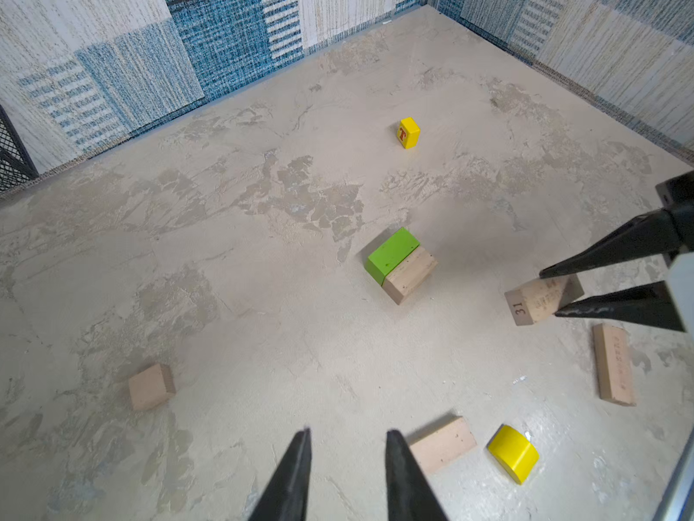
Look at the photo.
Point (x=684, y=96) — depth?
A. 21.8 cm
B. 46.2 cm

B

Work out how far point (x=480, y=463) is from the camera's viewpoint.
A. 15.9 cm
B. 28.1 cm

B

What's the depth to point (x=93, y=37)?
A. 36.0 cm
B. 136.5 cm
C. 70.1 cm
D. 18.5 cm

A

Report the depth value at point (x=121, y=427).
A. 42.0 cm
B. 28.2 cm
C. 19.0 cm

B

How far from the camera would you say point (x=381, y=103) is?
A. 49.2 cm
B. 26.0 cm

A

